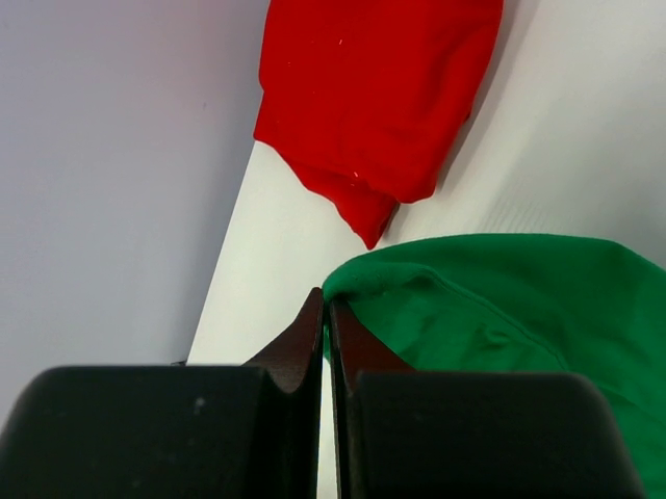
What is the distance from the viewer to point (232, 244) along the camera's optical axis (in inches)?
19.78

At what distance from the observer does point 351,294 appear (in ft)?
0.511

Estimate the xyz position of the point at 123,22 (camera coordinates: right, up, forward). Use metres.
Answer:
(-0.182, 0.199, 0.349)

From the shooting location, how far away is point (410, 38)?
260 mm

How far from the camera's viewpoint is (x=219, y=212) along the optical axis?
0.521 meters

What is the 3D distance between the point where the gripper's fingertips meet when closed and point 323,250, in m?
0.243

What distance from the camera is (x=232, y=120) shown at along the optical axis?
46.2 cm

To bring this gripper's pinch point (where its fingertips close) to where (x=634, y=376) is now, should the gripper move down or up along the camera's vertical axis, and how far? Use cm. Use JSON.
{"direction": "down", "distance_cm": 4.7}

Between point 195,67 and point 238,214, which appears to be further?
point 238,214

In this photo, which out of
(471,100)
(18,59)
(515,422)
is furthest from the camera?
(18,59)

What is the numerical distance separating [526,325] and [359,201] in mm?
167

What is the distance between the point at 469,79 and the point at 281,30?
0.186 metres

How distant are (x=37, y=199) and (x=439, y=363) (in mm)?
394

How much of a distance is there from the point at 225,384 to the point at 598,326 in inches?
8.97

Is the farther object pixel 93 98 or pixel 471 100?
pixel 93 98

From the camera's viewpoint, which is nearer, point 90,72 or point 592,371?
point 592,371

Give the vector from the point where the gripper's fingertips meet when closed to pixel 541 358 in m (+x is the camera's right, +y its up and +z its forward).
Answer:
(0.112, -0.037, 0.062)

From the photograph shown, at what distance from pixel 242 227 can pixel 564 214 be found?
34.4cm

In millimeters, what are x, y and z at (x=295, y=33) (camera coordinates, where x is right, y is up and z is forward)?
(-33, 186, 345)

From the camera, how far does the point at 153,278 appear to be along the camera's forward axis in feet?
1.697

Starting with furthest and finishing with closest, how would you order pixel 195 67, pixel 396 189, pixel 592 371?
pixel 195 67
pixel 396 189
pixel 592 371

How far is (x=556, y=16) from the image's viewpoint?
0.246 metres

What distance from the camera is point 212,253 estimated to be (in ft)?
1.814

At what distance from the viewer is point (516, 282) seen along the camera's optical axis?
191 millimetres

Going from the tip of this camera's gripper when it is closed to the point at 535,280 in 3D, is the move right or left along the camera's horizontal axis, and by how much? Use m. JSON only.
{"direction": "right", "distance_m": 0.100}

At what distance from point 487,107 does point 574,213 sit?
9.2 centimetres

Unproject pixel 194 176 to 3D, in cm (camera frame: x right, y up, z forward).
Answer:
(-16.2, 8.8, 47.3)
